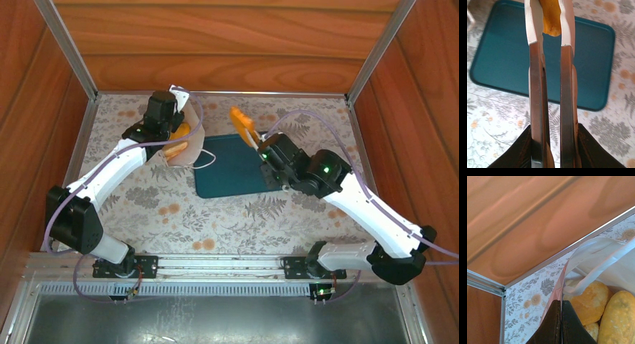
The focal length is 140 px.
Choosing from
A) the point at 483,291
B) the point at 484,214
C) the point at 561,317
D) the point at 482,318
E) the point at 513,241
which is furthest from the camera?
the point at 483,291

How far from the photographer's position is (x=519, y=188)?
355 mm

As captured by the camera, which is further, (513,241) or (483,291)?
(483,291)

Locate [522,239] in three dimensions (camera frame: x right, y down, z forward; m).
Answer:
(-0.096, -0.070, 0.472)

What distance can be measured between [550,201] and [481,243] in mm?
259

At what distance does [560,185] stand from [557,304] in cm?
36.4

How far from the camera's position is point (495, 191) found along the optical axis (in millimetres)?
350

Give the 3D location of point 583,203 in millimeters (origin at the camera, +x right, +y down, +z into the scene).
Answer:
(99, -172, 412)

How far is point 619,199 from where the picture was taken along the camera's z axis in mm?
417

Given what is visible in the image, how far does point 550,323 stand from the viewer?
0.06 metres

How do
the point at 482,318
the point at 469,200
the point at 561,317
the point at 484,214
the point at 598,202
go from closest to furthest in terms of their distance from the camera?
the point at 561,317 → the point at 469,200 → the point at 484,214 → the point at 598,202 → the point at 482,318

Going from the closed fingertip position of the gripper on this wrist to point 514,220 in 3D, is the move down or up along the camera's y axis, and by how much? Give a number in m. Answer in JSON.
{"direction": "up", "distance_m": 0.153}

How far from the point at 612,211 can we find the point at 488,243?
42.7 cm

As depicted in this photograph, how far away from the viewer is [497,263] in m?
0.53

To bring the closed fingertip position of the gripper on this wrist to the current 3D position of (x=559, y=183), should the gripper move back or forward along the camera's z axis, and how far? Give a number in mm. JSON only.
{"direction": "forward", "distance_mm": 266}

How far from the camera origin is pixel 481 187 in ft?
1.11

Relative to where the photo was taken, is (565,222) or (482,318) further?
(482,318)

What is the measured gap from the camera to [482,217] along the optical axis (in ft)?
1.29

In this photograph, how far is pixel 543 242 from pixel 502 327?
13.92 inches

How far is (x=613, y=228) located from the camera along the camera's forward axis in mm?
422

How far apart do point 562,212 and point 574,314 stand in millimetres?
394

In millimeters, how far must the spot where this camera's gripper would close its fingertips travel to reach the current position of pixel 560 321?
21

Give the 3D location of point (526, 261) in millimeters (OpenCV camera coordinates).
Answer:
(-96, 5, 550)

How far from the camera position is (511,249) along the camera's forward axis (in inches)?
19.52

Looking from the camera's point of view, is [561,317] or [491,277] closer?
[561,317]

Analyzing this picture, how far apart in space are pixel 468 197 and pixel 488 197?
0.04 meters

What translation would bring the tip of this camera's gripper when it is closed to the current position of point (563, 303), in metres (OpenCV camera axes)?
(0.001, -0.006, -0.012)
